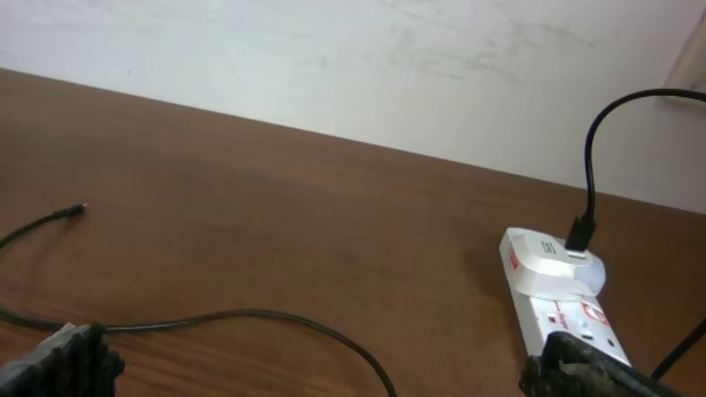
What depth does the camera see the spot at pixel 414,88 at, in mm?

590 millimetres

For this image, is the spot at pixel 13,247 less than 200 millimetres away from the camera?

No

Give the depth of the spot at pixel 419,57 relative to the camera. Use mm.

570 millimetres

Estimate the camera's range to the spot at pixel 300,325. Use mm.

325 millimetres

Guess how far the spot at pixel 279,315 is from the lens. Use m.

0.327 metres

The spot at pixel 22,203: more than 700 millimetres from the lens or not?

No

